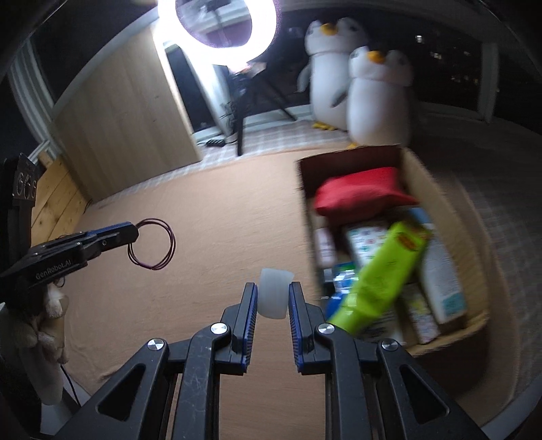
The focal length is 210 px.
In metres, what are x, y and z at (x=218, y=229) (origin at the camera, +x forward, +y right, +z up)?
(0.325, -0.085, 0.009)

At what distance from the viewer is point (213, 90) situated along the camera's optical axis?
16.72 inches

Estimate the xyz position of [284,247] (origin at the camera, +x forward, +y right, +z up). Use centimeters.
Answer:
(27.4, 1.7, -1.6)

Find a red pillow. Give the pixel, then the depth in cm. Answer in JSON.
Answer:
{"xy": [362, 190], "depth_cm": 21.2}

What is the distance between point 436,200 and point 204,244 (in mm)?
334

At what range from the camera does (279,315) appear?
0.124 meters

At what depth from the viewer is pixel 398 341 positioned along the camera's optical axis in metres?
0.154

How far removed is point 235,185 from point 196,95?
0.334 meters

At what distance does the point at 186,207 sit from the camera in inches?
15.17

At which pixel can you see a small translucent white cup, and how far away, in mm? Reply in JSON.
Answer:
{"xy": [273, 293], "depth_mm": 123}

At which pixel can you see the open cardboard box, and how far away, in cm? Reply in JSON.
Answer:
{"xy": [441, 203], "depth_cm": 18.6}

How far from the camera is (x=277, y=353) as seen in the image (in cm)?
19.7

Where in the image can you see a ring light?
(216, 30)

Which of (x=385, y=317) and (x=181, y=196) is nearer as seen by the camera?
(x=385, y=317)

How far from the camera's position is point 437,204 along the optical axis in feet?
0.632

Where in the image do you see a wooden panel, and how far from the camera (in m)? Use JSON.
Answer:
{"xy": [125, 112], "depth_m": 0.380}

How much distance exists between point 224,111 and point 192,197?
25.8 centimetres

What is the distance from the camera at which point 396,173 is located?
0.234 m

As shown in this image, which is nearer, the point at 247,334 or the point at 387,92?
the point at 247,334

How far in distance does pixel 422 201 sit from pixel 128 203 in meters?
0.658

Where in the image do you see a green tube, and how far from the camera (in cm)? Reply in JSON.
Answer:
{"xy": [382, 275], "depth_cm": 17.0}

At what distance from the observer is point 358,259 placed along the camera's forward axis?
198mm
